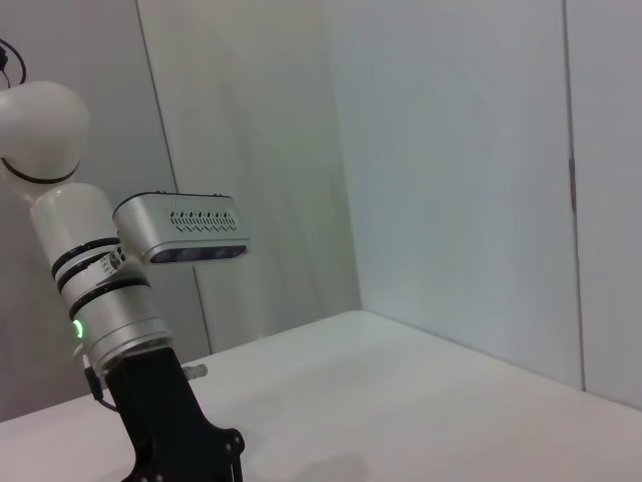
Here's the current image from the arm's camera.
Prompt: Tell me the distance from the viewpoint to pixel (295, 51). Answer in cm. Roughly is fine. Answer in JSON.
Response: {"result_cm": 123}

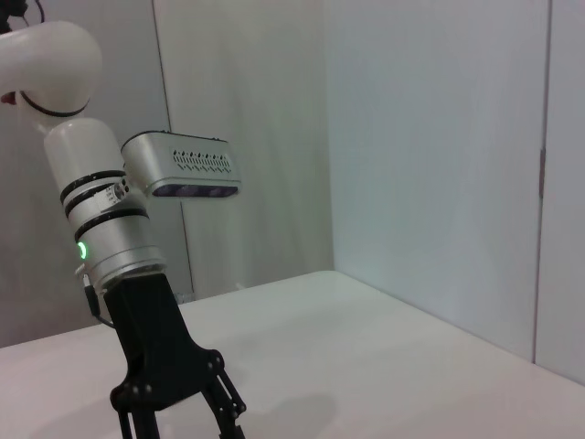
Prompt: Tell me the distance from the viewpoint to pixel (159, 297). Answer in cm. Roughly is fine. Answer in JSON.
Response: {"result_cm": 39}

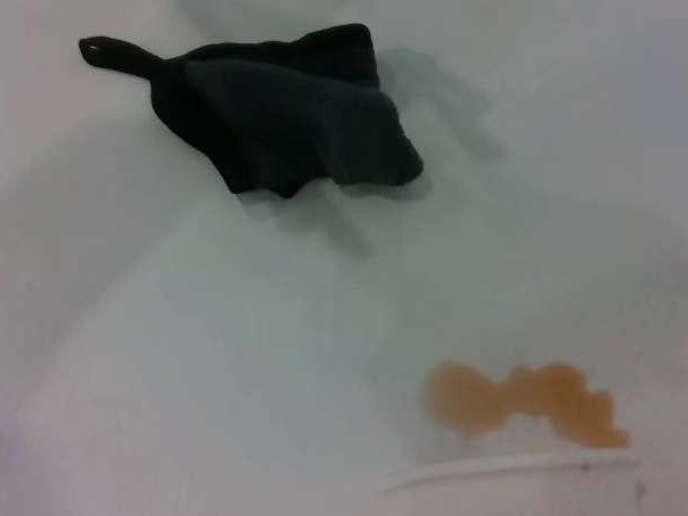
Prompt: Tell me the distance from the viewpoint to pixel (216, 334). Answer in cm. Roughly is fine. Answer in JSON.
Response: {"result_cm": 26}

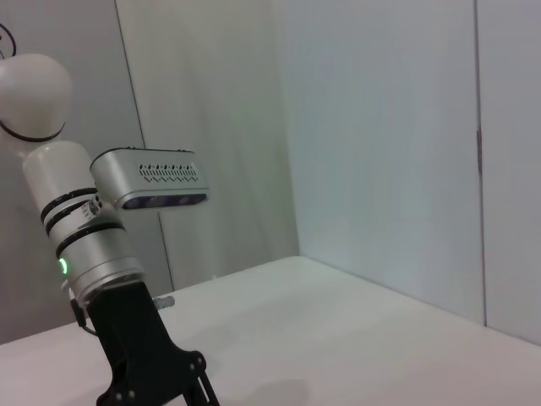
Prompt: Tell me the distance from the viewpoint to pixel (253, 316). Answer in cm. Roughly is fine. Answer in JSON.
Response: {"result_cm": 69}

